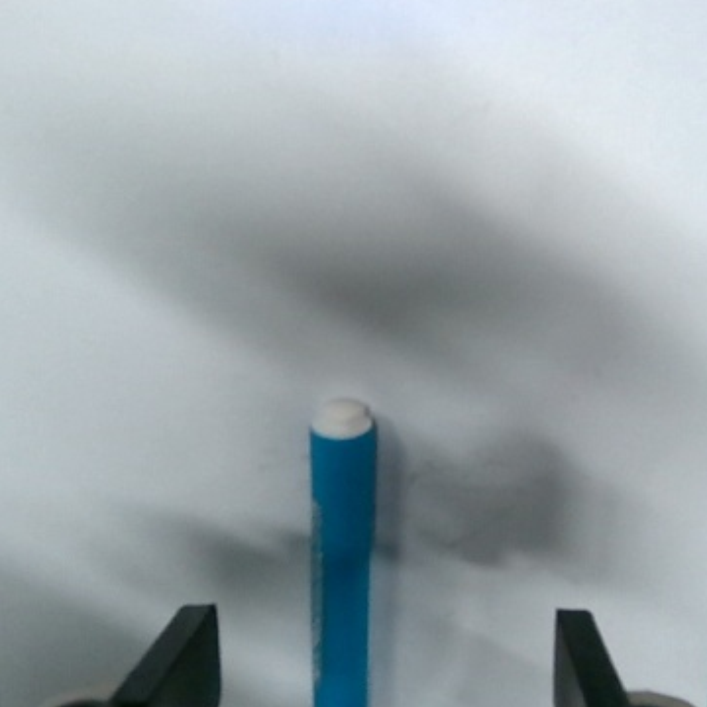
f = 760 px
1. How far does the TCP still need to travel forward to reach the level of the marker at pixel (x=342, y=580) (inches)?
1.4
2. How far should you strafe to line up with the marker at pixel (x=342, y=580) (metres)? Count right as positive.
-0.015
